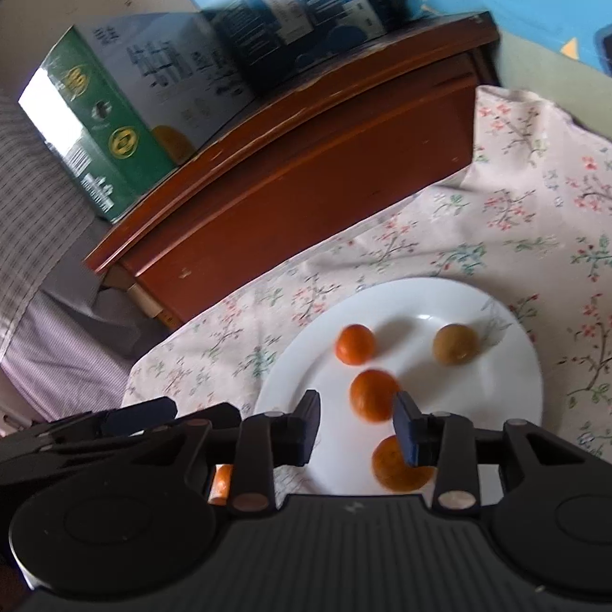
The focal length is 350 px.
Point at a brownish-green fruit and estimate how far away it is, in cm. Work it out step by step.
Position in the image: (455, 343)
Edge pixels: (432, 345), (479, 345)
Size in pixels = 479 − 432 = 47 px
Physical size ≈ 2.9 cm
Distance = focal length × physical size ÷ size in pixels = 350 × 2.9 ÷ 47 = 21.6 cm
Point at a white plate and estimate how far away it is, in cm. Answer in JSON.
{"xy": [508, 400], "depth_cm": 18.3}
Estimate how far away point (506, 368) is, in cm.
19.5
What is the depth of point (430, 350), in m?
0.24
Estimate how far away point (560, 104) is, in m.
0.20
